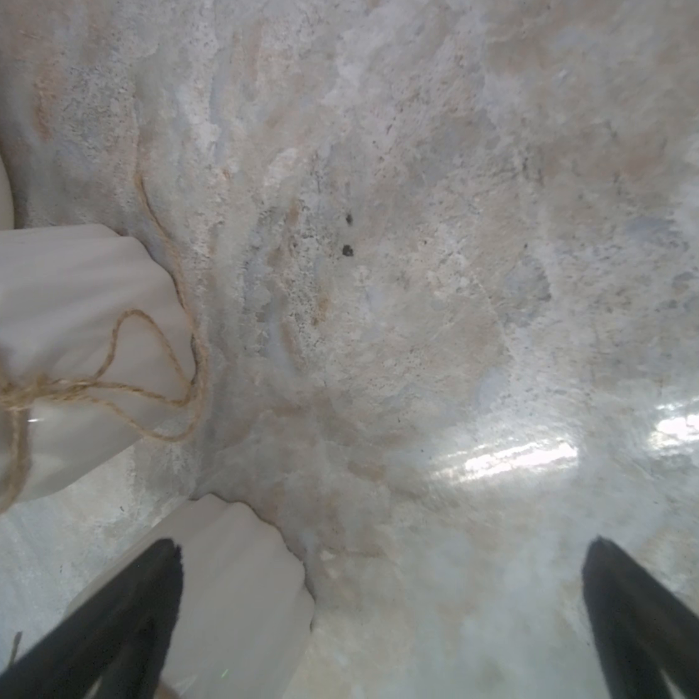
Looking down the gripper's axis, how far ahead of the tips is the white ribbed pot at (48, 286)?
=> 77 mm
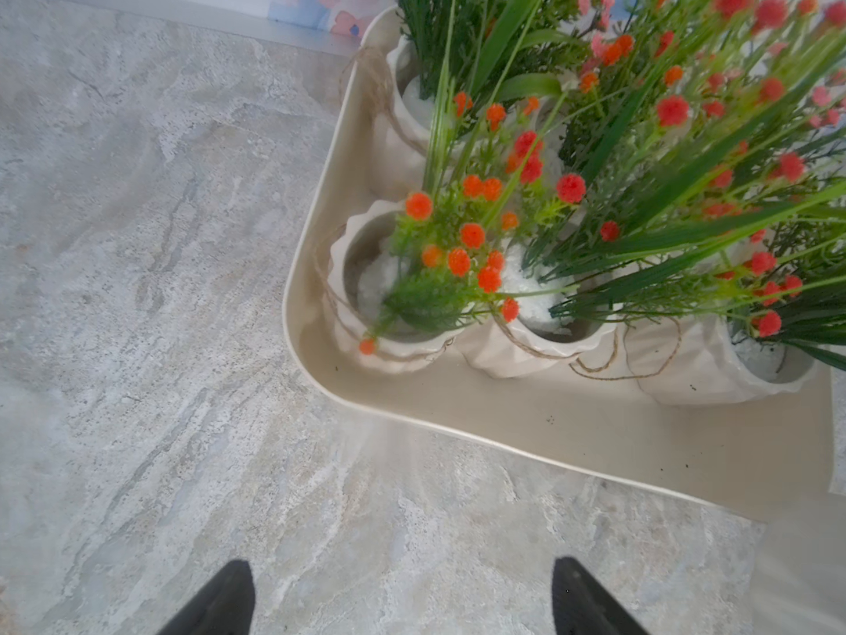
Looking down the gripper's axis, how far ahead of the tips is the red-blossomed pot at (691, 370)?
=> 178 mm
